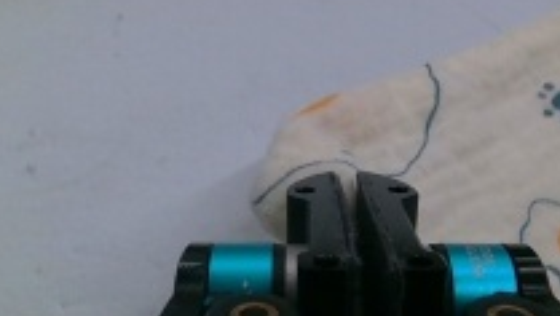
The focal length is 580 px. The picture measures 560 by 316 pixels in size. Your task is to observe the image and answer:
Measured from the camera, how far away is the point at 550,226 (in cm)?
14.2

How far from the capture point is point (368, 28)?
0.619 feet

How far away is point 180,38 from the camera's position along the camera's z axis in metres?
0.18

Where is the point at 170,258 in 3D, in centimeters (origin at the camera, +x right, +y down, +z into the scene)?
(-2.5, 2.3, 12.9)

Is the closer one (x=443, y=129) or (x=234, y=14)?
(x=443, y=129)

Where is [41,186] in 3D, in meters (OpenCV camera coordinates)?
(-0.057, 0.007, 0.140)

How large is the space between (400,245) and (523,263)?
0.057 ft

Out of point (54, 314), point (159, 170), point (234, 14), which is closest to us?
point (54, 314)

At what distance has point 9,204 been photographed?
5.37 inches

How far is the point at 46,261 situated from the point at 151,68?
0.217 feet

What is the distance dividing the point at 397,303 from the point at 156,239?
0.07m

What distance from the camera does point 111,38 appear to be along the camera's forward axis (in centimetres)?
17.8

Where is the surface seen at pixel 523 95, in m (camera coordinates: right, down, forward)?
(0.073, -0.019, 0.173)

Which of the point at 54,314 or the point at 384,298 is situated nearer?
the point at 384,298

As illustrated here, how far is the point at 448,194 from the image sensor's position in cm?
14.6

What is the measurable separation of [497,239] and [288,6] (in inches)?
4.02

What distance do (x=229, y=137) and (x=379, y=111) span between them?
42mm

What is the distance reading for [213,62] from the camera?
0.17 m

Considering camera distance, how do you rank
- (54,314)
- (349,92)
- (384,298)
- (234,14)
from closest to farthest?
(384,298), (54,314), (349,92), (234,14)

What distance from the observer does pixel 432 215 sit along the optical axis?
134mm

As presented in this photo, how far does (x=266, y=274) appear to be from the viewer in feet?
0.27

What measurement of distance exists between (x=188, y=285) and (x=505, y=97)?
0.12 meters

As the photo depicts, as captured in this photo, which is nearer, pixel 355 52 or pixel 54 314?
pixel 54 314
